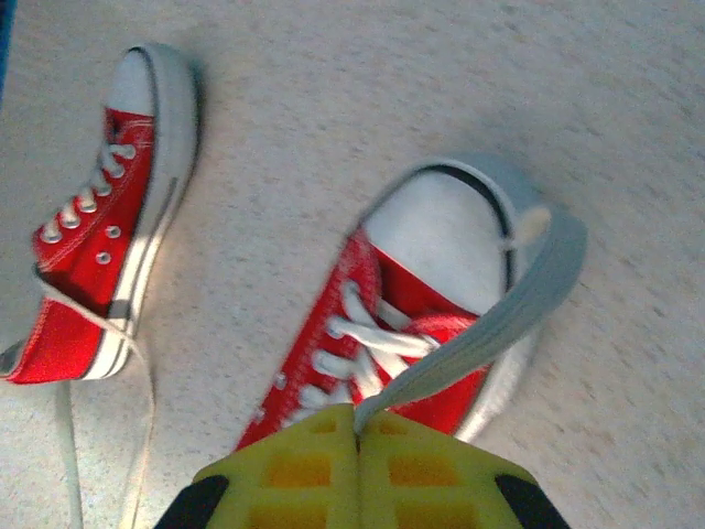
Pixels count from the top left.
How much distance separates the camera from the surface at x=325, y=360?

17.9 cm.

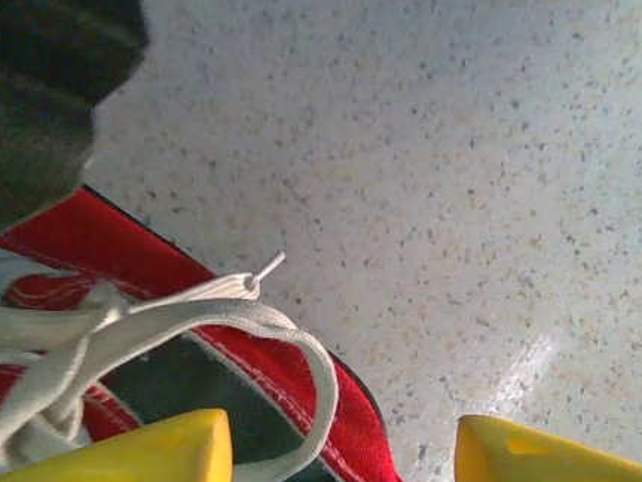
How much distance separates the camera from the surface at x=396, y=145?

23.3 cm.

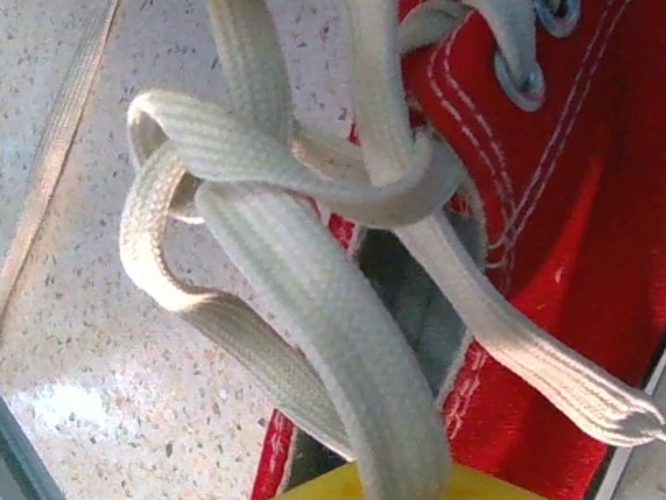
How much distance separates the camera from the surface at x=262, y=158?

6.9 cm.

